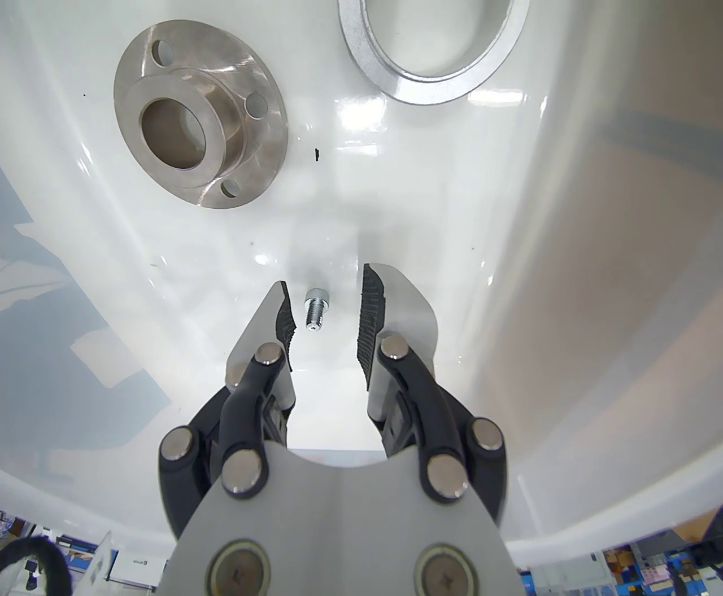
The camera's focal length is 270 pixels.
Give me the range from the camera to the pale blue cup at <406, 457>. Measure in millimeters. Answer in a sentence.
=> I don't see a pale blue cup.
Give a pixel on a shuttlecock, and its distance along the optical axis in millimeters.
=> I don't see a shuttlecock.
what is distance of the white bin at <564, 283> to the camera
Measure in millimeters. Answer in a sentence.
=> The depth of the white bin at <564, 283> is 99 millimetres.
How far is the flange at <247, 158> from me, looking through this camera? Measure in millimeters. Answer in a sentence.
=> The flange at <247, 158> lies at roughly 91 millimetres from the camera.
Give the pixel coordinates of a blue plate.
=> This image doesn't seem to have a blue plate in it.
